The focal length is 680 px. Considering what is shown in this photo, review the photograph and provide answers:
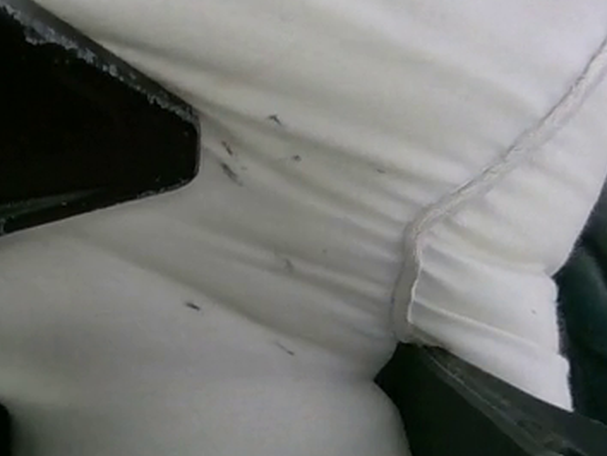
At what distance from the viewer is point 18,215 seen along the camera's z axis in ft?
0.277

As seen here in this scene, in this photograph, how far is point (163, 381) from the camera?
4.00 inches

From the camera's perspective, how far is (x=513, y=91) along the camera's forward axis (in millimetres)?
119

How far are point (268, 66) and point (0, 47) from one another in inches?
1.47

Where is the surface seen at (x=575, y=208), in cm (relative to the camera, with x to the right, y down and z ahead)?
(5.1, -0.3, 13.5)

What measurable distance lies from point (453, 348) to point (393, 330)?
0.012 metres

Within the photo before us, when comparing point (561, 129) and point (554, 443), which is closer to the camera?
point (554, 443)

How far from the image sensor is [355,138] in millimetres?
105

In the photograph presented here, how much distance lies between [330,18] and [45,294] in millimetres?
57

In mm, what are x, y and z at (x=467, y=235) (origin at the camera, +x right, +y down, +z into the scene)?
(28, 2, 121)

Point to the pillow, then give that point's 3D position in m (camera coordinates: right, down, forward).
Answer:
[357,64], at (0.008, -0.024, 0.102)

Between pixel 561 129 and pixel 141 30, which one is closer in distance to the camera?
pixel 141 30

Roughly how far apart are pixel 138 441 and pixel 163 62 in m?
0.057

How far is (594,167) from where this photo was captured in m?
0.136

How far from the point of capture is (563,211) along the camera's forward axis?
0.133 meters

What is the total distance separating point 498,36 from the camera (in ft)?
0.380

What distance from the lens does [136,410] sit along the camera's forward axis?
10.1cm

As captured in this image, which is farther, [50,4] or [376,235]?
[376,235]
